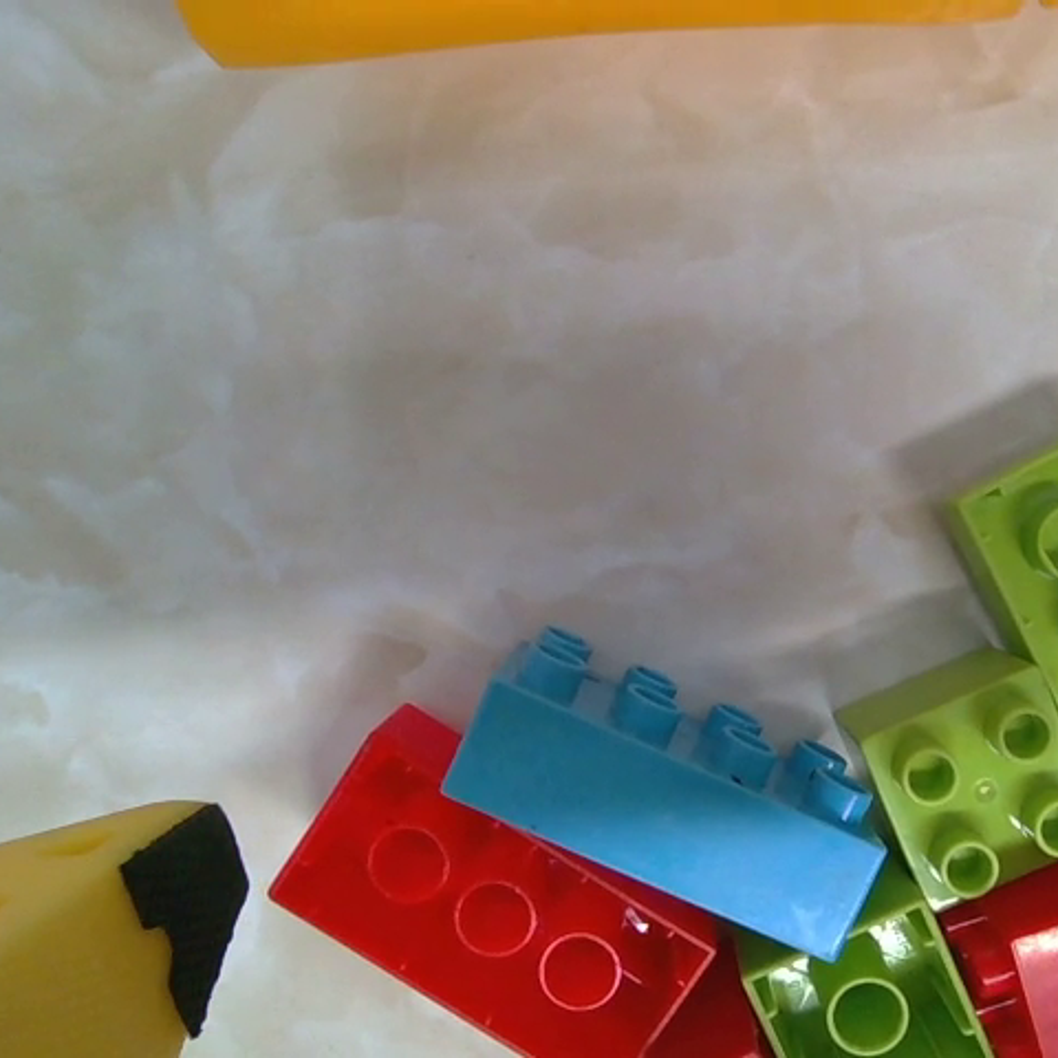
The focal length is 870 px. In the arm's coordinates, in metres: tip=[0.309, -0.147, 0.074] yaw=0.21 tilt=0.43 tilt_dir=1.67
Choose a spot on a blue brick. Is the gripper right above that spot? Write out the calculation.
Blue brick: pixel (591, 761)
Spot straight below the gripper: (648, 768)
Offset right in the picture ≈ -0.008 m
Offset up in the picture ≈ 0.002 m
Picture right, in the arm's axes = (cos(yaw), sin(yaw)) = (cos(0.21), sin(0.21)) = (0.978, 0.208)
Picture up, in the arm's axes = (-sin(yaw), cos(yaw)) = (-0.208, 0.978)
Move = offset right × picture right + offset up × picture up = -0.008 × (0.978, 0.208) + 0.002 × (-0.208, 0.978) = (-0.008, 0.000) m
Target = tip + move = (0.309, -0.147) + (-0.008, 0.000) = (0.301, -0.147) m
Length of the move = √((-0.008)² + 0.000²) = 0.008 m
Lined up (within 0.02 m)? 0.008 < 0.02, so yes
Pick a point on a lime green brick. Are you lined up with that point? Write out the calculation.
Lime green brick: pixel (973, 765)
Spot straight below the gripper: (648, 768)
Offset right in the picture ≈ 0.053 m
Offset up in the picture ≈ -0.003 m
Picture right, in the arm's axes = (cos(yaw), sin(yaw)) = (cos(0.21), sin(0.21)) = (0.978, 0.208)
Picture up, in the arm's axes = (-sin(yaw), cos(yaw)) = (-0.208, 0.978)
Move = offset right × picture right + offset up × picture up = 0.053 × (0.978, 0.208) + (-0.003) × (-0.208, 0.978) = (0.052, 0.008) m
Target = tip + move = (0.309, -0.147) + (0.052, 0.008) = (0.361, -0.139) m
Length of the move = √(0.052² + 0.008²) = 0.053 m
Lined up (within 0.02 m)? 0.053 ≥ 0.02, so no
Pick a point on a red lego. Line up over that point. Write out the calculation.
Red lego: pixel (567, 959)
Spot straight below the gripper: (648, 768)
Offset right in the picture ≈ -0.011 m
Offset up in the picture ≈ -0.034 m
Picture right, in the arm's axes = (cos(yaw), sin(yaw)) = (cos(0.21), sin(0.21)) = (0.978, 0.208)
Picture up, in the arm's axes = (-sin(yaw), cos(yaw)) = (-0.208, 0.978)
Move = offset right × picture right + offset up × picture up = -0.011 × (0.978, 0.208) + (-0.034) × (-0.208, 0.978) = (-0.004, -0.036) m
Target = tip + move = (0.309, -0.147) + (-0.004, -0.036) = (0.305, -0.183) m
Length of the move = √((-0.004)² + (-0.036)²) = 0.036 m
Lined up before the move (within 0.02 m)? 0.036 ≥ 0.02, so no
